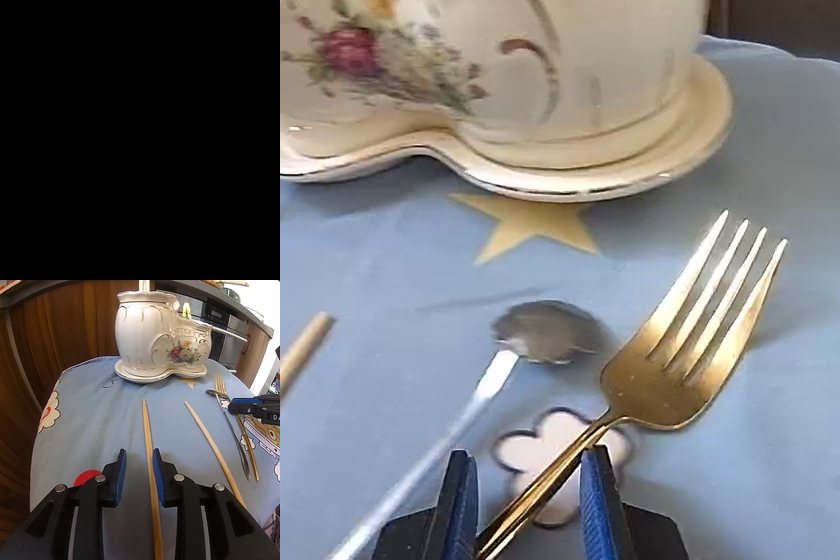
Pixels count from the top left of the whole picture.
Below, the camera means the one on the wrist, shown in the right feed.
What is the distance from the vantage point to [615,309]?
160 millimetres

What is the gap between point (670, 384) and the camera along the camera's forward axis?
0.140m

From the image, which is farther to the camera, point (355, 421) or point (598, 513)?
point (355, 421)

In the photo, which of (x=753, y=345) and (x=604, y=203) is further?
(x=604, y=203)

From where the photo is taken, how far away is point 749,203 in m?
0.177

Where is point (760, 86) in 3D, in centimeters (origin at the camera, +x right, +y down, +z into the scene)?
(7.8, -7.6, 21.2)

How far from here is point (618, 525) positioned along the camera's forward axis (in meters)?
0.091

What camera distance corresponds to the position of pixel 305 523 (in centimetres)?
12.6

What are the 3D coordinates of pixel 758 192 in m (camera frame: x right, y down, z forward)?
(0.063, -0.029, 0.180)

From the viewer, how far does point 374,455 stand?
0.138 meters

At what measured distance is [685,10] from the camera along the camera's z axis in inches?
5.50

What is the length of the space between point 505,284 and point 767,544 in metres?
0.101

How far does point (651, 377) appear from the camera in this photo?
0.466 feet

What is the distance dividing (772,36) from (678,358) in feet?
1.041

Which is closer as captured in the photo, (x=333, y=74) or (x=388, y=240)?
(x=333, y=74)

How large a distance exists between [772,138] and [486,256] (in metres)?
0.108

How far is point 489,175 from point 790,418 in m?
0.106
